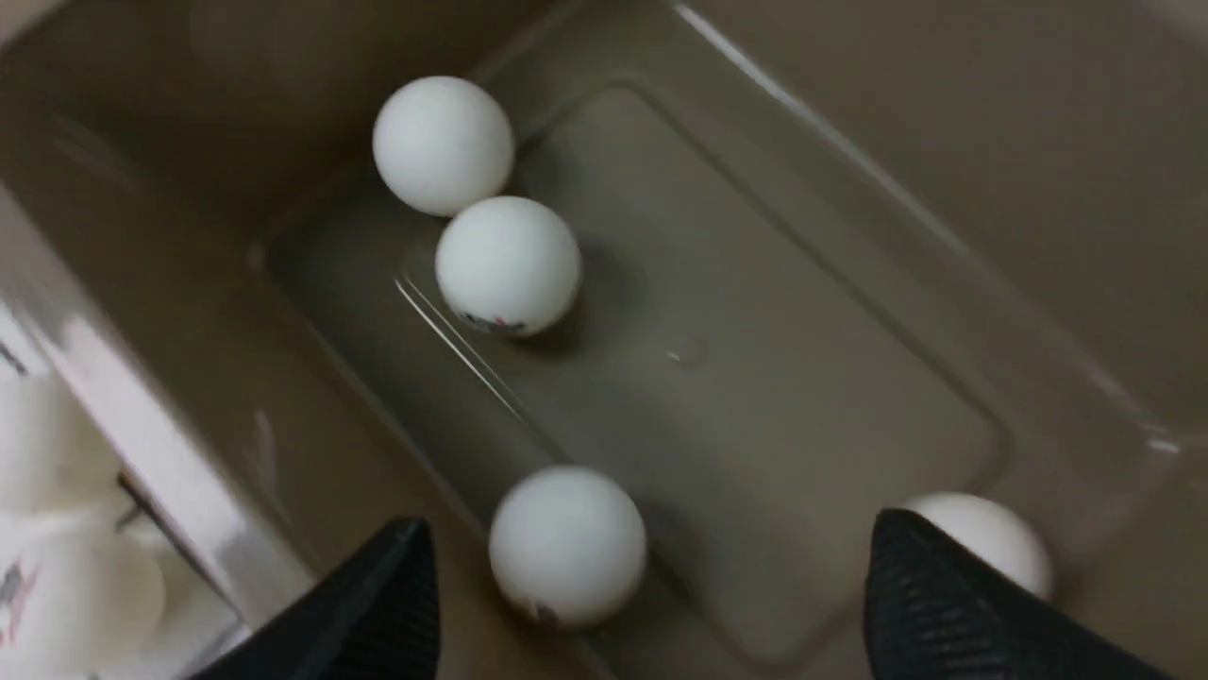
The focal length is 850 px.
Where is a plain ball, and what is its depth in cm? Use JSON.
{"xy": [442, 130], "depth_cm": 24.6}
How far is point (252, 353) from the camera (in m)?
0.214
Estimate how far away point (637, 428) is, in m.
0.257
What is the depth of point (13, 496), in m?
0.230
